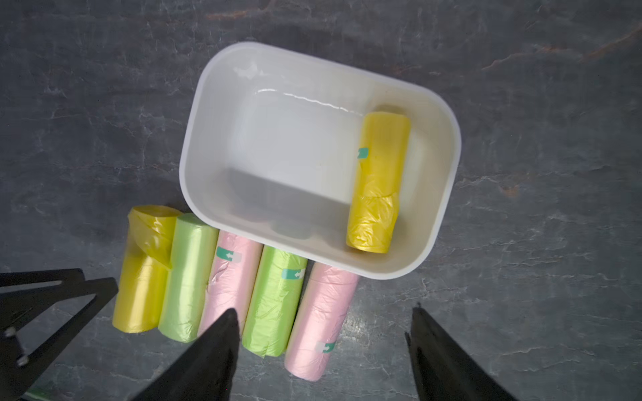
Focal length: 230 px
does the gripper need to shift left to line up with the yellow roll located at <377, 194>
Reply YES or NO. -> NO
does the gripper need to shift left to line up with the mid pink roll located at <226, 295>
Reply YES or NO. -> YES
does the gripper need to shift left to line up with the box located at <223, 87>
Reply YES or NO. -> YES
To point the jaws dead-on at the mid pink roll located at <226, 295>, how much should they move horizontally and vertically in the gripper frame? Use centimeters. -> 10 left / 11 down
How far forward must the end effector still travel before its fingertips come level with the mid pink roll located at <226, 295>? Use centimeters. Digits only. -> 11
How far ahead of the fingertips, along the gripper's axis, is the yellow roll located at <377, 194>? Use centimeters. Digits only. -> 13
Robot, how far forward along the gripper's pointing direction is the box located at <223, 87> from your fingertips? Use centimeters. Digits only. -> 19
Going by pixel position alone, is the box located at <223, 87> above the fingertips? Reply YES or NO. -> YES
